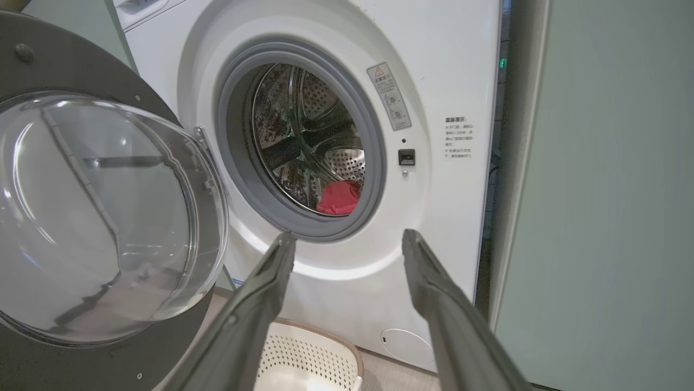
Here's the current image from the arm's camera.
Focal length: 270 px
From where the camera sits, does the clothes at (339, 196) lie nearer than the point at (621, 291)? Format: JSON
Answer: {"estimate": false}
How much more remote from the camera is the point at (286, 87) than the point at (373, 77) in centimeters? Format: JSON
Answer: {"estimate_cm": 37.1}
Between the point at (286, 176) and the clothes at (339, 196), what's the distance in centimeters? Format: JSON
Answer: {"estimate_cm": 20.9}
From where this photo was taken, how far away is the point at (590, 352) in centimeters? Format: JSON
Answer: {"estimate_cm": 36.3}
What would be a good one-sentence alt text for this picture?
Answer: A gripper faces an open white front-loading washing machine with a red cloth in its drum and a basket below.
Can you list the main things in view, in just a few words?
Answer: Washing machine, red cloth, basket, gripper fingers
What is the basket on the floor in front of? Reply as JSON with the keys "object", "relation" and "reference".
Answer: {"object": "basket", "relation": "in front of", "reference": "washing machine"}
